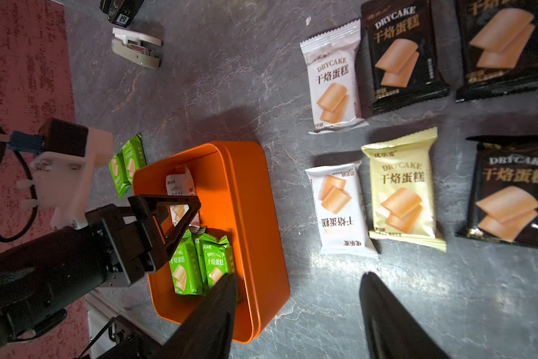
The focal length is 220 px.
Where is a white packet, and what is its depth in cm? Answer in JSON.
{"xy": [334, 182], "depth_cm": 19.7}
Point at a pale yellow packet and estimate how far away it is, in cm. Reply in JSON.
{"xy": [400, 167], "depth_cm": 16.8}
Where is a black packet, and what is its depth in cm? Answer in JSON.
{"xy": [396, 15], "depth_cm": 16.1}
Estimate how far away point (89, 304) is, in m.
0.59
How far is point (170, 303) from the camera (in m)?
0.29
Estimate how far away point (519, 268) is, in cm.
15.0
